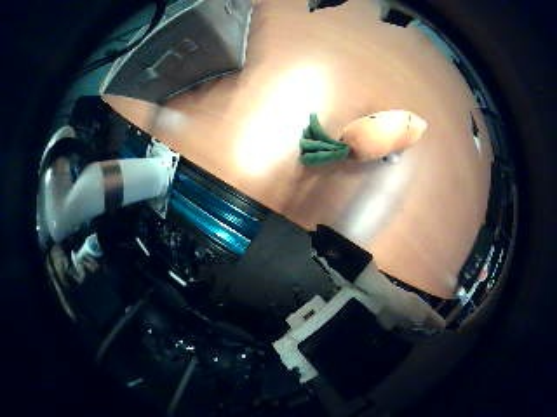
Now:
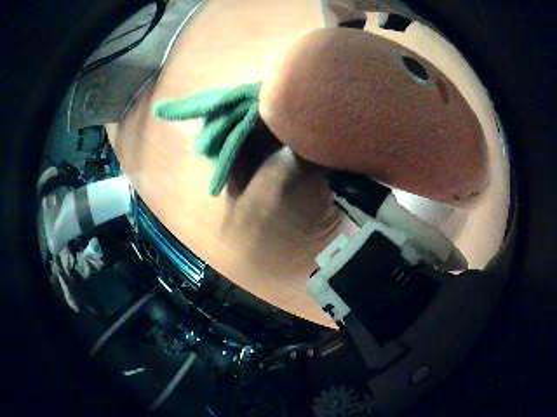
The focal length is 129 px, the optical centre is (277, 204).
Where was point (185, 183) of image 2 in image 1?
[280, 157]
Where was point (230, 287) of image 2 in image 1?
[229, 284]
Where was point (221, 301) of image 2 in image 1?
[215, 302]
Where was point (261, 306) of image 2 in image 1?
[259, 302]
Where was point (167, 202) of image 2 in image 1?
[256, 170]
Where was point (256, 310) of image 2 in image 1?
[253, 306]
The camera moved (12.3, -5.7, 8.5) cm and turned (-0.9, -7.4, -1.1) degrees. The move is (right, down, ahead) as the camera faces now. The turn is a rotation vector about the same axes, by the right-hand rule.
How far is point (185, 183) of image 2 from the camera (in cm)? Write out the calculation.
Same point in image 1: (280, 157)
Lens distortion: too large to triangulate
Depth by eye ~ 11.0 cm
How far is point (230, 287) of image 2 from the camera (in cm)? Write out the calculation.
Same point in image 1: (229, 284)
Lens distortion: too large to triangulate
Depth by eye ~ 141.9 cm
